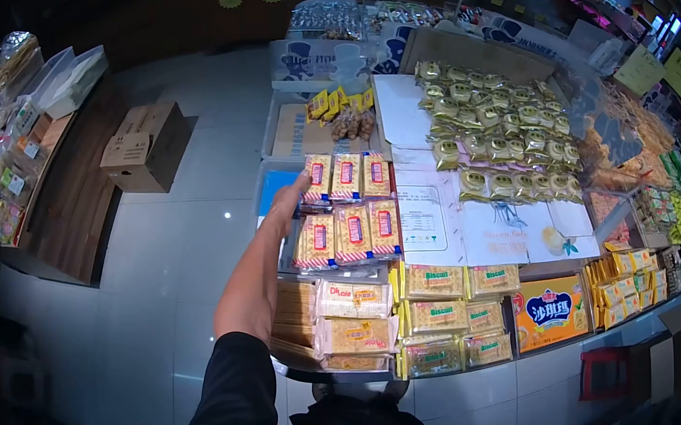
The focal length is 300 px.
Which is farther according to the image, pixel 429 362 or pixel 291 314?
pixel 291 314

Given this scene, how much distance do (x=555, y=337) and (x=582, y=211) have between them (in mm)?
341

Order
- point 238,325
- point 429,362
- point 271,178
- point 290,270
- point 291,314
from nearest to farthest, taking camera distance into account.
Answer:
1. point 238,325
2. point 429,362
3. point 291,314
4. point 290,270
5. point 271,178

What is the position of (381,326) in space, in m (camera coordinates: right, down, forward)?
(0.072, 0.198, 0.484)

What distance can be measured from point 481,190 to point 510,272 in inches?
7.29

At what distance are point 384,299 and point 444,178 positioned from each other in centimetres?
28.4

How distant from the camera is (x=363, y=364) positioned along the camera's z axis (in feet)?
1.737

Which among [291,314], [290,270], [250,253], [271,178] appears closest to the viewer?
[250,253]

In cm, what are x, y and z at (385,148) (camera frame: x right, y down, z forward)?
(10.0, -14.3, 64.0)

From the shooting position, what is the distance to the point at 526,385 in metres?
1.112

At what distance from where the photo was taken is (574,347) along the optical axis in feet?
3.828

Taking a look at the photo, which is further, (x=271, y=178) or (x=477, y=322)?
(x=271, y=178)

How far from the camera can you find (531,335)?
0.543 meters

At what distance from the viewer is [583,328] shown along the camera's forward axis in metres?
0.537

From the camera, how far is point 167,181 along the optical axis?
1.507 meters

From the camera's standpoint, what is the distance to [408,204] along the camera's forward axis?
0.572 meters

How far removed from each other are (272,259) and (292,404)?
3.460 ft

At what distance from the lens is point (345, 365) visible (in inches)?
20.96

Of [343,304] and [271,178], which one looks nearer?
[343,304]

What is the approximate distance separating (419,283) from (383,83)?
53.7cm

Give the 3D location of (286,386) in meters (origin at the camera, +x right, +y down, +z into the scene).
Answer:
(-0.246, 0.774, 1.133)

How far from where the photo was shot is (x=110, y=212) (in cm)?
140.2

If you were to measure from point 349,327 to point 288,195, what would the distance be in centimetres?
26.0
